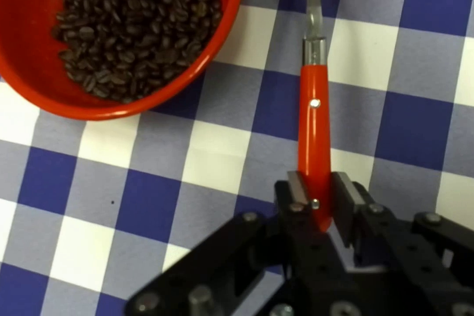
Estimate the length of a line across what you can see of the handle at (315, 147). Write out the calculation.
Physical span ~ 1.6 cm
Opposite edges: (298, 148), (330, 147)
Apparent span = sqrt((330 - 298)**2 + (148 - 147)**2) = 32 px
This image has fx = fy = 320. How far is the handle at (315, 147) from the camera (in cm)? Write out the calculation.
Depth = focal length * physical span / apparent span = 320 * 1.6 / 32 = 16.0 cm
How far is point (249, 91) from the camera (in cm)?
21.8
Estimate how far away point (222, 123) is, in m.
0.219
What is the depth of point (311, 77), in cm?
17.1
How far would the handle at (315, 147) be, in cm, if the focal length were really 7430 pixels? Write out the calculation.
Depth = focal length * physical span / apparent span = 7430 * 1.6 / 32 = 371.5 cm
